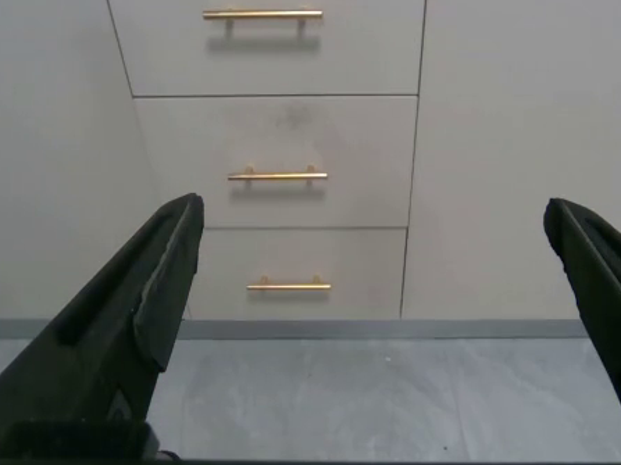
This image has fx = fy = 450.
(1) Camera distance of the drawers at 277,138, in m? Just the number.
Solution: 0.670
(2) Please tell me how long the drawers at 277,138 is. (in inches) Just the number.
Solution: 15.6
